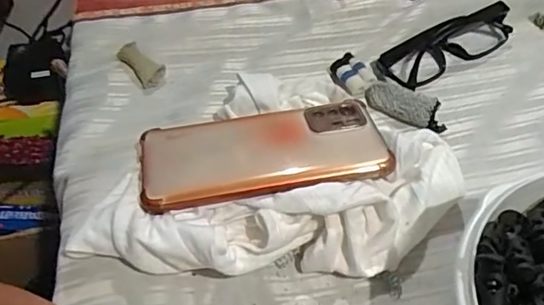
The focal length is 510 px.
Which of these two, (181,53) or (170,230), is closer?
(170,230)

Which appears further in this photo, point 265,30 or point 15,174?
point 15,174

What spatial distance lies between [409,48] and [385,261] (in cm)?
18.6

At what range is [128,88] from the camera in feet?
1.338

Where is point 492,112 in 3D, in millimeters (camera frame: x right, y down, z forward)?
(173, -32, 398)

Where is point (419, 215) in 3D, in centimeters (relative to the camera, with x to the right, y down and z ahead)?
(9.3, 4.0, 32.1)

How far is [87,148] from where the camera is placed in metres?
0.376

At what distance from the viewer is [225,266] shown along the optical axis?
0.294 metres

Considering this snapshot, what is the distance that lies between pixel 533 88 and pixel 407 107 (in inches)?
4.60

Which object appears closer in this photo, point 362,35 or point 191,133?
point 191,133

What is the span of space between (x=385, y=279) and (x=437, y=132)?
126mm

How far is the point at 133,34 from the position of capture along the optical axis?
45.7cm

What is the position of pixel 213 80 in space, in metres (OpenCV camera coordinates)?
(-0.048, -0.060, 0.419)

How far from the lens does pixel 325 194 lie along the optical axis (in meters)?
0.310

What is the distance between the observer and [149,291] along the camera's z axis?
30.3 centimetres

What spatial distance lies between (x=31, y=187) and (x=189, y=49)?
0.416 meters

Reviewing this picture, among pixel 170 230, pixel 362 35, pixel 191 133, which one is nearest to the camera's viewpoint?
pixel 170 230

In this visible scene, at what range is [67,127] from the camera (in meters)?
0.394

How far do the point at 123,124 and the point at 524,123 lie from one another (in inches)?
12.11

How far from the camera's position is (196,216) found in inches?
12.13

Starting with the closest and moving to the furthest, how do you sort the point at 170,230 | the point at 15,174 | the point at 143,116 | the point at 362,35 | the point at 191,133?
the point at 170,230 → the point at 191,133 → the point at 143,116 → the point at 362,35 → the point at 15,174

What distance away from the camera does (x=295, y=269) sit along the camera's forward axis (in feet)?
1.050

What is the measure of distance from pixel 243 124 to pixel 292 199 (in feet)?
0.257
